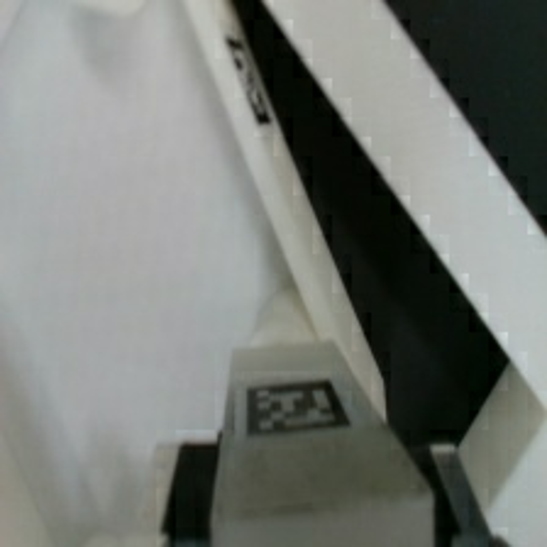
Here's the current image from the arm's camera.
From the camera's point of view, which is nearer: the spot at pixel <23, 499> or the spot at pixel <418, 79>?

spot at pixel <418, 79>

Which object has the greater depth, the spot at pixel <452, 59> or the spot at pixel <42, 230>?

spot at pixel <42, 230>

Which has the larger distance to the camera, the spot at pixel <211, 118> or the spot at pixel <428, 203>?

spot at pixel <211, 118>

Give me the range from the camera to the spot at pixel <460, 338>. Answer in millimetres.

144

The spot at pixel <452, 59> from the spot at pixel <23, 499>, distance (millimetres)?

230

